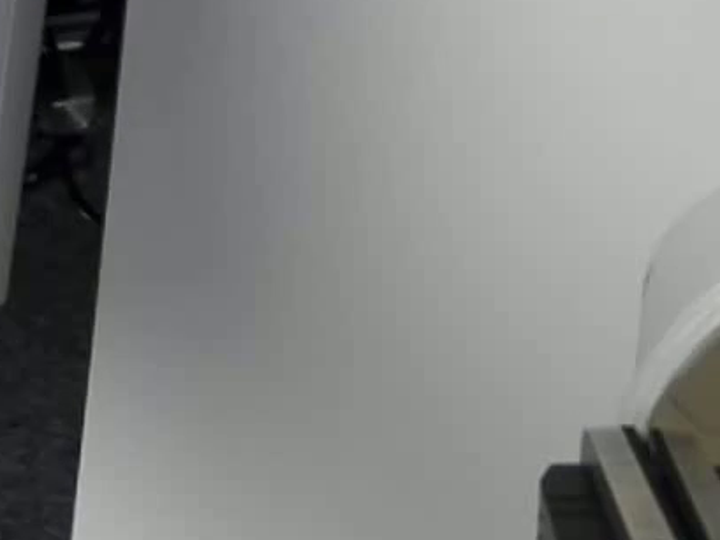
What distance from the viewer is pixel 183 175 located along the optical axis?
497 millimetres

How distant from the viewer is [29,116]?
0.512 m

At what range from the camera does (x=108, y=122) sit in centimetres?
54.5

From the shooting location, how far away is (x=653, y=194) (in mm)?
437

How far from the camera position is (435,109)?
17.96 inches

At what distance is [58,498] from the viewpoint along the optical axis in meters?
1.497

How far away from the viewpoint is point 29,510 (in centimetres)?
151.5

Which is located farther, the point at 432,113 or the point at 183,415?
the point at 183,415

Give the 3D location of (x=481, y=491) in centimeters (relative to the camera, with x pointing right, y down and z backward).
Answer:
(5.0, 9.1, -48.7)

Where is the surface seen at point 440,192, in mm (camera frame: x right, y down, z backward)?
(31, -29, -463)

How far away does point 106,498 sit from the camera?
54.9 centimetres

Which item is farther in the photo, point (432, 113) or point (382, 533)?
point (382, 533)

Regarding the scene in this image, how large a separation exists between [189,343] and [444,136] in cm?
14.5

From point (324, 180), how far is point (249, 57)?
55mm

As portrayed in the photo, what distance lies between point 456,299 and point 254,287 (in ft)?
0.282

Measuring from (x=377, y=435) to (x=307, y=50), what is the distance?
15.7 centimetres

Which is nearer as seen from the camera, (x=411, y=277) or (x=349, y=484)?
(x=411, y=277)

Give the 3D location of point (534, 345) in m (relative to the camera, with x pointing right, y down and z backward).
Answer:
(0.068, 0.030, -0.465)

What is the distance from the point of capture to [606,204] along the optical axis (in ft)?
1.455

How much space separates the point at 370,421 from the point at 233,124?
0.132m
